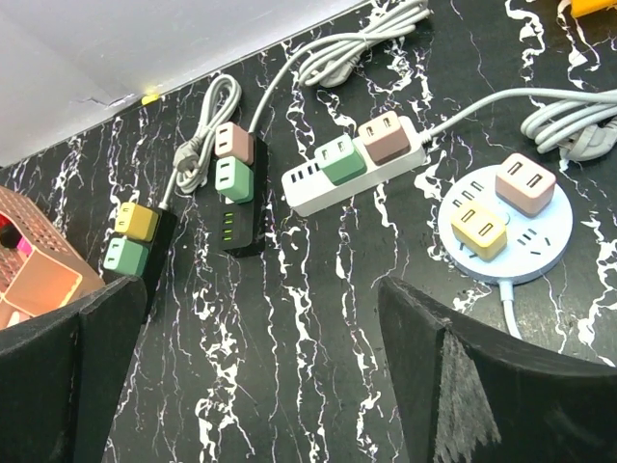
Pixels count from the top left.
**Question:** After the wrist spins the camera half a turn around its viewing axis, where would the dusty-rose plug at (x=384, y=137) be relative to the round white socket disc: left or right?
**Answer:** right

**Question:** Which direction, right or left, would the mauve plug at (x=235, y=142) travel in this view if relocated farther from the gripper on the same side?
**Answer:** left

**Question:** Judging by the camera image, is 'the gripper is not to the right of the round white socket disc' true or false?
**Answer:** true

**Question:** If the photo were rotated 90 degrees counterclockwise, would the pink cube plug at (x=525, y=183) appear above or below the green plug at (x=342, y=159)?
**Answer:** above

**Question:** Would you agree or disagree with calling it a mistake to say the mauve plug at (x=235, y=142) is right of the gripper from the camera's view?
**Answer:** agree

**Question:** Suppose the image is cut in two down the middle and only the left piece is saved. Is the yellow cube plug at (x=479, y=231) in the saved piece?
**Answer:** no

